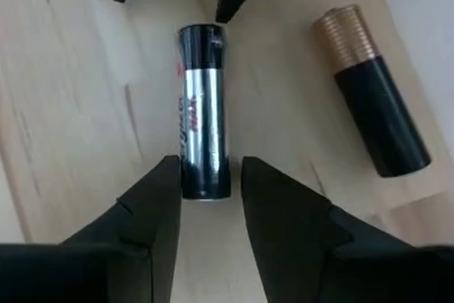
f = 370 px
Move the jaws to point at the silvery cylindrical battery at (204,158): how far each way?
Left by 0.2 centimeters and up by 0.7 centimeters

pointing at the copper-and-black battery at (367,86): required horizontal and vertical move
Right by 4.2 centimeters and up by 2.6 centimeters

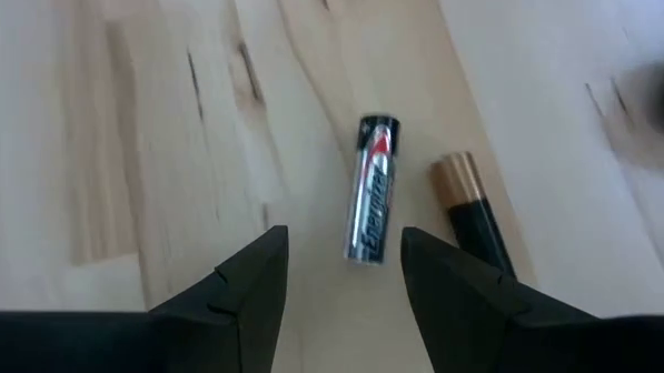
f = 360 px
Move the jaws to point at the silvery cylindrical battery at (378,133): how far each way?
Right by 1.2 centimeters and up by 2.8 centimeters

